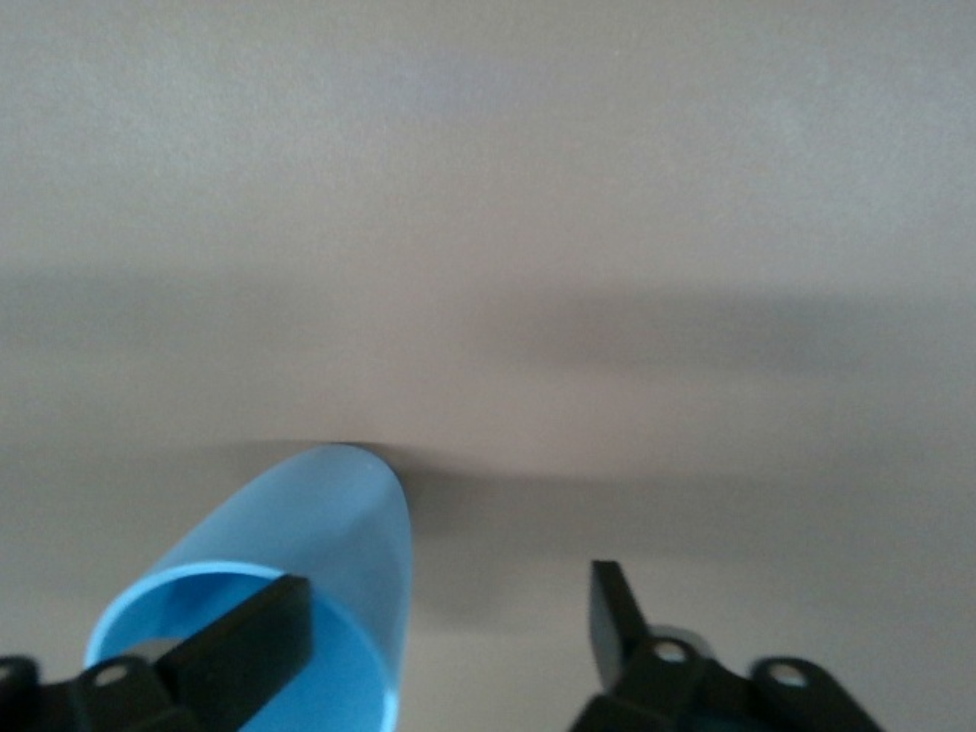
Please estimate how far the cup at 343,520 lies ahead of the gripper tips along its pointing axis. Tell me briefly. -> Approx. 1.3 cm.
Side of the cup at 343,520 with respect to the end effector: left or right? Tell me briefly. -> Left, judging by the image.
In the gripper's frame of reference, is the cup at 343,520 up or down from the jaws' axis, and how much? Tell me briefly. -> Approximately 1.3 cm up.
